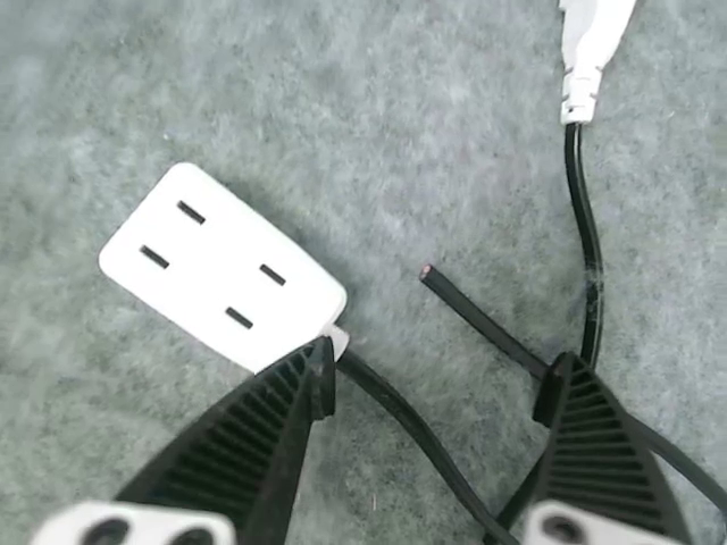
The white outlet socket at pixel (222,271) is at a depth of 11 centimetres.
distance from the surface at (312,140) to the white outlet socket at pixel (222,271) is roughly 5 centimetres
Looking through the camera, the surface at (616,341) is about 16 centimetres away.
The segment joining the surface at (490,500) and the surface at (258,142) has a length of 12 centimetres.
